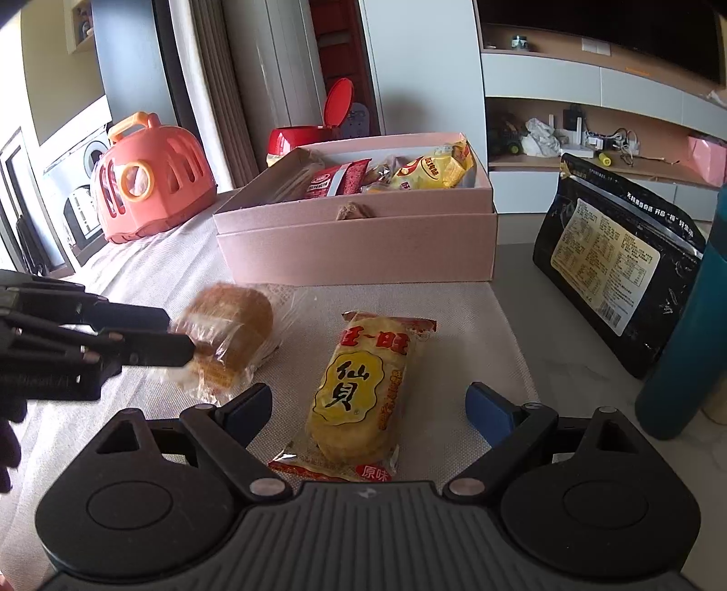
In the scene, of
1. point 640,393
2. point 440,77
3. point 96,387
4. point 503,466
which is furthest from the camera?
point 440,77

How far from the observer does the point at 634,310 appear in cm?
25.9

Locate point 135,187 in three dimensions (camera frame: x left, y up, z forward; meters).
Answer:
(0.315, 0.162, 0.362)

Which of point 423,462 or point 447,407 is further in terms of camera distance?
point 447,407

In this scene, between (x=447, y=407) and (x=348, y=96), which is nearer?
(x=447, y=407)

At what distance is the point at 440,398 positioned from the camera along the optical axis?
0.158 meters

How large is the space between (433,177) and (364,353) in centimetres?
18.7

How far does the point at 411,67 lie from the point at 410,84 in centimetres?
7.5

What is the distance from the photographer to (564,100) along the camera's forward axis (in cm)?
109.0

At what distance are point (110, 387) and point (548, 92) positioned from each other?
5.357ft

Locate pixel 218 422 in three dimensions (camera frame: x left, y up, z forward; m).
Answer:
(0.043, -0.033, 0.087)

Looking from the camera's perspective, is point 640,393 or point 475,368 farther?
point 640,393

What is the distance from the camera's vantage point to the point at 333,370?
0.507 feet

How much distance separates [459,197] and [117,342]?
7.96 inches

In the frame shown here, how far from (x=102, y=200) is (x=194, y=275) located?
10.52 inches

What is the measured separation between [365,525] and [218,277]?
283mm

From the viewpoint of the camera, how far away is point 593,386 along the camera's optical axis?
274 millimetres

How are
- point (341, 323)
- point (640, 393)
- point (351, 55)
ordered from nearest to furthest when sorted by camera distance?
point (341, 323), point (640, 393), point (351, 55)

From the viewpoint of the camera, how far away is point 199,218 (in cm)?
41.5

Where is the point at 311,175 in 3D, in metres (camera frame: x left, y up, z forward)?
(0.059, 0.139, 0.338)

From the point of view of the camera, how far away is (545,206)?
4.633 feet

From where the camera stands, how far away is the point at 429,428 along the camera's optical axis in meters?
0.146

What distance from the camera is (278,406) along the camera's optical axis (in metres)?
0.167
